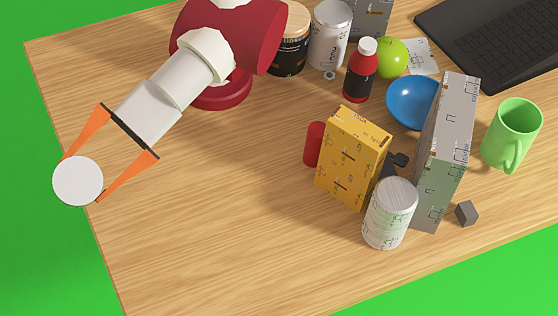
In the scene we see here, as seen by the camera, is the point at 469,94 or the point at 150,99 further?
the point at 469,94

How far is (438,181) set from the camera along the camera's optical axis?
1.23 meters

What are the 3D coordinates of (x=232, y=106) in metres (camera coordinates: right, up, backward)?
(-0.079, 0.088, -1.445)

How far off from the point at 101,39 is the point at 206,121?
0.26 meters

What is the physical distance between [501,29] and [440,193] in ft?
1.56

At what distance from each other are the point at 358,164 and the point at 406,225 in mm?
117

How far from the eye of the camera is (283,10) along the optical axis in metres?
1.11

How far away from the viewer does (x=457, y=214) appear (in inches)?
53.67

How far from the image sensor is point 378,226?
4.160 feet

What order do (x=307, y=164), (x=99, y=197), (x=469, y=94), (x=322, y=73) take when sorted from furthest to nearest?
(x=322, y=73)
(x=307, y=164)
(x=469, y=94)
(x=99, y=197)

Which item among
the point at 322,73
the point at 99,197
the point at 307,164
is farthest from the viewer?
the point at 322,73

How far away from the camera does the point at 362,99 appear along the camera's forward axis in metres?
1.47

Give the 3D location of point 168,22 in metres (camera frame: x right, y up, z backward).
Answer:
(-0.200, 0.246, -1.546)

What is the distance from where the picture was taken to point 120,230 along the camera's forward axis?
130.9 centimetres

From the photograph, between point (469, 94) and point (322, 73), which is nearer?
point (469, 94)

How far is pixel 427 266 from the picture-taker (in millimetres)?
1316

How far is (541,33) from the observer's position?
1.59 metres

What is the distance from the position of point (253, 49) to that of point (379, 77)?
0.46 metres

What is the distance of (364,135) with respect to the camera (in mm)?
1224

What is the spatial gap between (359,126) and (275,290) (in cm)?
27.6

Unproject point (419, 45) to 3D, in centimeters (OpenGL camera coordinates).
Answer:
(25.7, 20.5, -156.1)

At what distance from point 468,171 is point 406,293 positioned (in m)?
0.70

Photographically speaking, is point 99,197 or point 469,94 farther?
point 469,94
